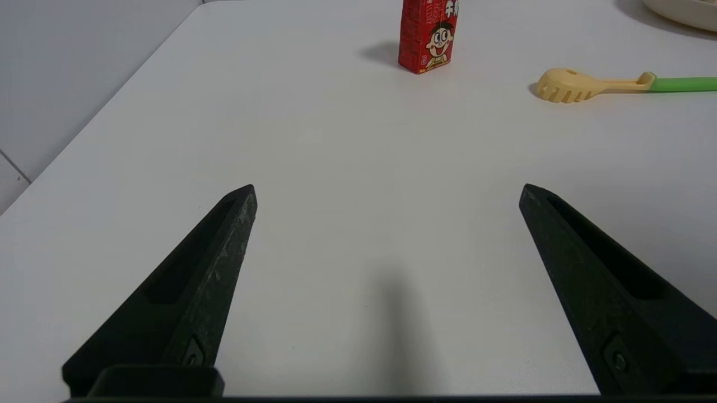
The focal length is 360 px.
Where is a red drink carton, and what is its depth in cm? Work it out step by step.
Pixel: (429, 18)
Opposite edges: (400, 34), (453, 38)
Size in pixels = √((453 − 400)² + (38 − 34)²) = 53 px
True size ≈ 5.1 cm
Distance = focal length × true size / size in pixels = 360 × 5.1 / 53 = 34.6 cm
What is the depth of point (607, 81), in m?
0.317
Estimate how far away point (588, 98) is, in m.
0.317
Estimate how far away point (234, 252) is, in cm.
10.1
